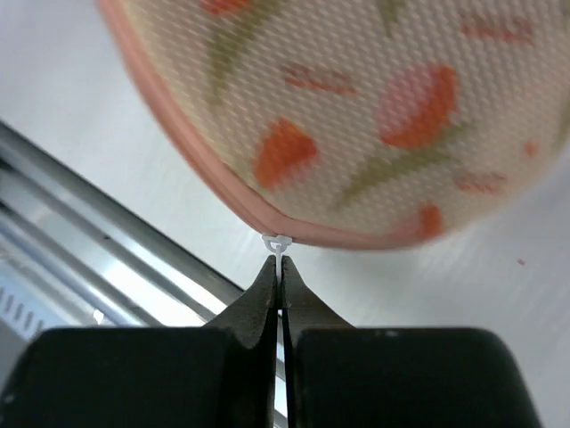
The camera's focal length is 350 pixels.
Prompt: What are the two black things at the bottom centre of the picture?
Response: Gripper fingers

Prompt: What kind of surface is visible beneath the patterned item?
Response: There is a smooth, pale white or grey surface beneath it.

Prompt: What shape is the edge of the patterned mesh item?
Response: Curved, rounded

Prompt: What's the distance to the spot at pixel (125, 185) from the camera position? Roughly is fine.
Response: 22 cm

